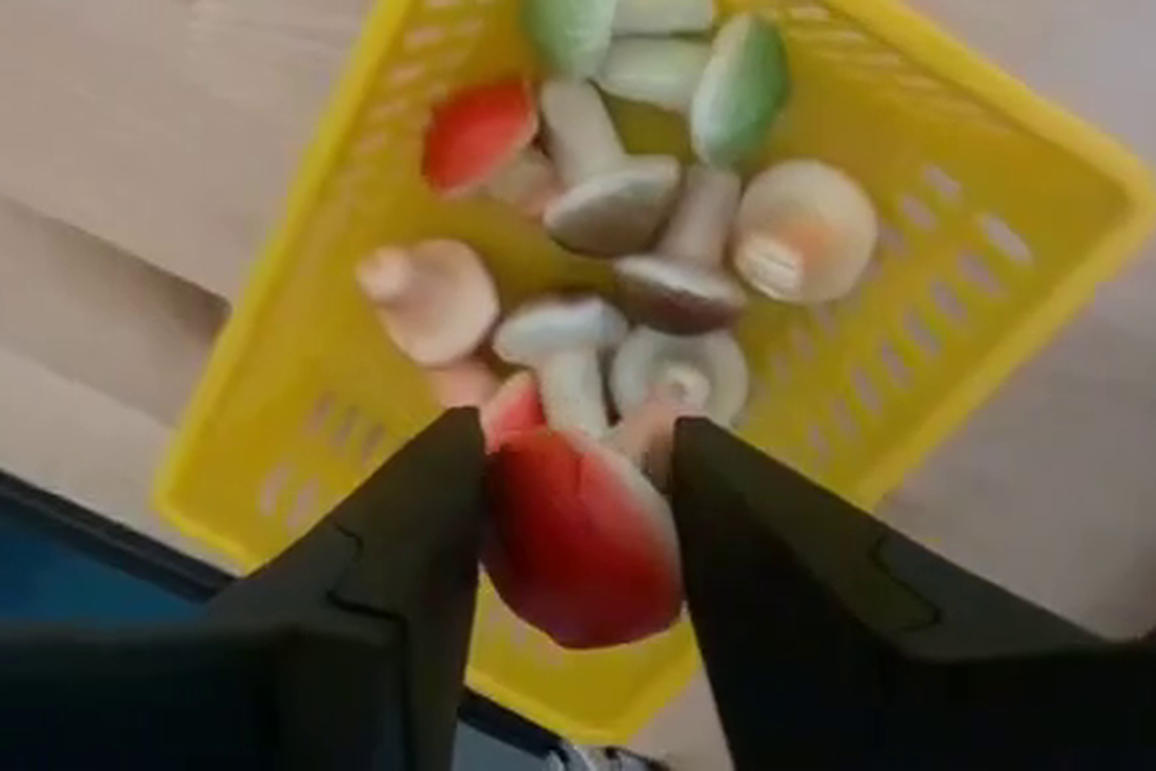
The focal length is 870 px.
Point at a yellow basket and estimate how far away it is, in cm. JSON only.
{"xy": [1016, 198], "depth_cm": 13.9}
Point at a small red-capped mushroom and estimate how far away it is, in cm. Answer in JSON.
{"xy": [580, 554], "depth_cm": 8.7}
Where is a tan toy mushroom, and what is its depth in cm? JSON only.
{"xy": [426, 280], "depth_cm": 18.0}
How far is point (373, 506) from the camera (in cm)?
7.6
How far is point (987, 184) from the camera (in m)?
0.147
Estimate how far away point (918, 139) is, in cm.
16.5
